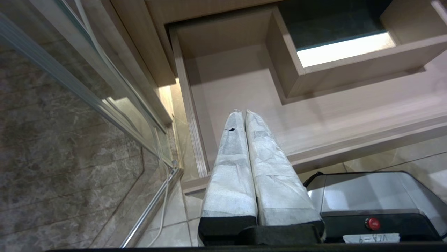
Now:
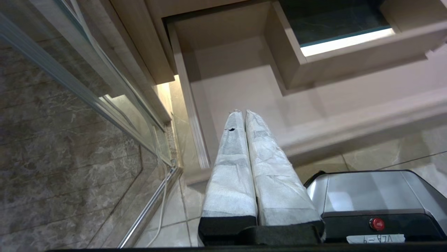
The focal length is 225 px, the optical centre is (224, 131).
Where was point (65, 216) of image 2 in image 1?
[68, 216]
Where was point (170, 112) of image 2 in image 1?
[171, 114]
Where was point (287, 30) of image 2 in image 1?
[285, 36]
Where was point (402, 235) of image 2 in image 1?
[397, 234]
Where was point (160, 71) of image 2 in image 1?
[162, 74]
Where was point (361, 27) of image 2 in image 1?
[358, 31]
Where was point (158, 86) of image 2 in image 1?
[159, 89]
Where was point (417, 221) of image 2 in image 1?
[412, 221]
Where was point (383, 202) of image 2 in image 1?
[378, 202]
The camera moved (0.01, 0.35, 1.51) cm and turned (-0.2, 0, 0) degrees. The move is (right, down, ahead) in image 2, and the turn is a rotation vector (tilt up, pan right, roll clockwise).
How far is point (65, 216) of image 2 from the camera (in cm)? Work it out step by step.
Match in image 1: (68, 216)
Lens distortion: small
Without the rotation = (68, 216) rotated by (0.2, 0, 0) degrees = (68, 215)
Shift in x = 68 - 65 = 3 px, too small to triangulate
Estimated depth ≈ 69.6 cm
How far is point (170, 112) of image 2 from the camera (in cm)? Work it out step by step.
Match in image 1: (171, 114)
Lens distortion: small
Without the rotation = (171, 114) rotated by (0.2, 0, 0) degrees = (171, 113)
Shift in x = 171 - 170 = 1 px, too small to triangulate
Estimated depth ≈ 81.1 cm
